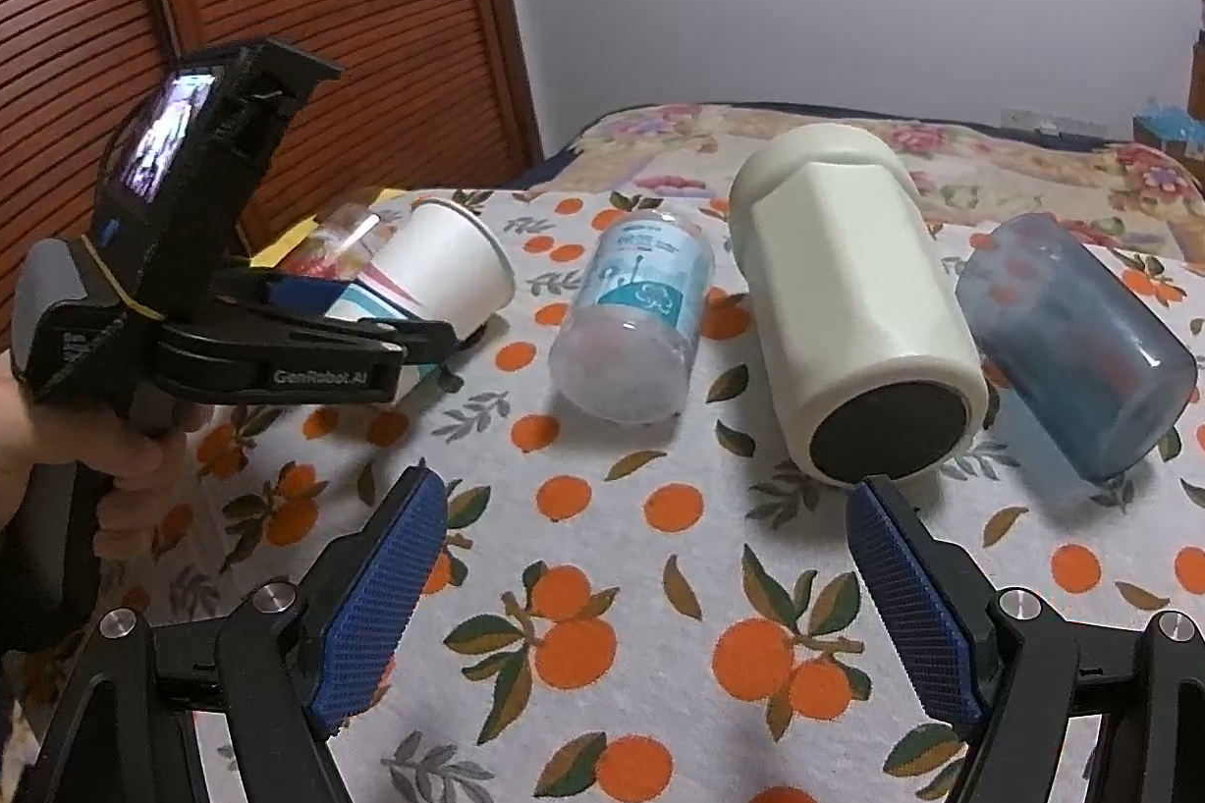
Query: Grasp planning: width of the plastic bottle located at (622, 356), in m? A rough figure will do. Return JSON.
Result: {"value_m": 0.05}
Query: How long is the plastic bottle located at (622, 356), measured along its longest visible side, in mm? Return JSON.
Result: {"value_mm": 92}
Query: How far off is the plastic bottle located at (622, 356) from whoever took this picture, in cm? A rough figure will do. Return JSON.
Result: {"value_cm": 22}
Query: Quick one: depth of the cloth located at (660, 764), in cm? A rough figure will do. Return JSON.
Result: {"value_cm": 13}
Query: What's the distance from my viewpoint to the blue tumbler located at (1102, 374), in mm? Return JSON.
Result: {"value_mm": 163}
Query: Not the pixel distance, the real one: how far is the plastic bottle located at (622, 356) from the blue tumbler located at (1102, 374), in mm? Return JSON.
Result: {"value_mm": 174}
